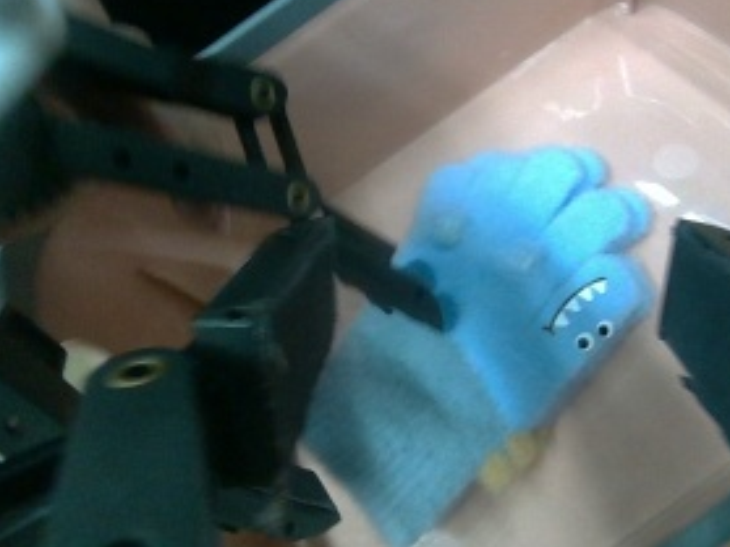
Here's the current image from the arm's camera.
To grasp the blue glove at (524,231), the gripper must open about 8 centimetres.
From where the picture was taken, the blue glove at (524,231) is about 19 centimetres away.
